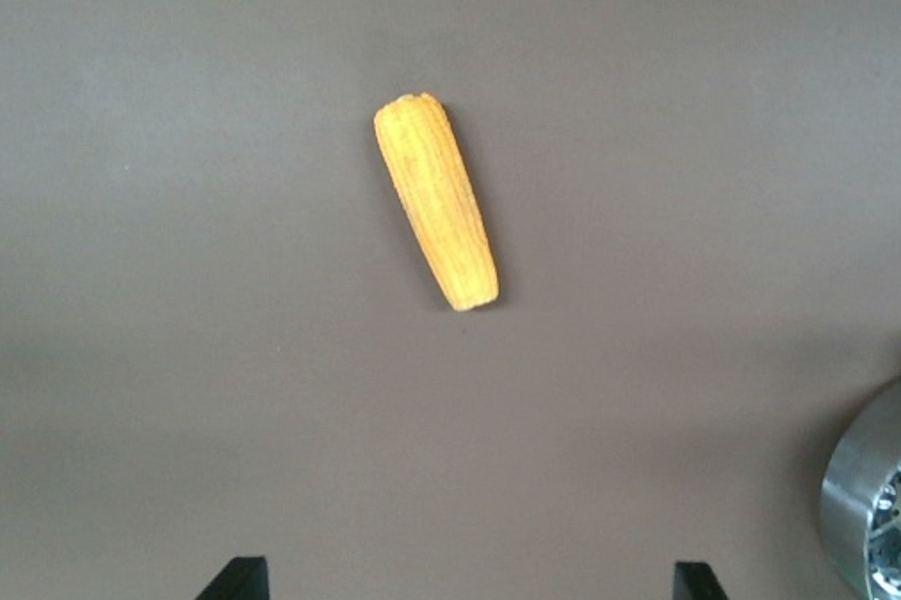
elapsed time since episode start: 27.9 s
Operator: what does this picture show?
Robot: An ear of corn on a plain grey-brown surface, with part of a round metal object at the lower right and two dark gripper tips at the bottom edge.
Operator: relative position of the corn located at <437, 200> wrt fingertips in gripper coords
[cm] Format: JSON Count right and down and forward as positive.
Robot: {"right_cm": -4.5, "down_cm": -11.0, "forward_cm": 32.5}
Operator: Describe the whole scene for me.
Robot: A yellow ear of corn lies on a plain grey-brown surface, a bit above the middle of the view. Part of a round silver metal object shows at the lower right edge. Two dark tips, likely the gripper's fingers, poke in at the bottom.
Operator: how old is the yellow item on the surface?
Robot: can't tell from a photo
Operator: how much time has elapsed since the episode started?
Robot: 27.9 s have elapsed since the episode started.
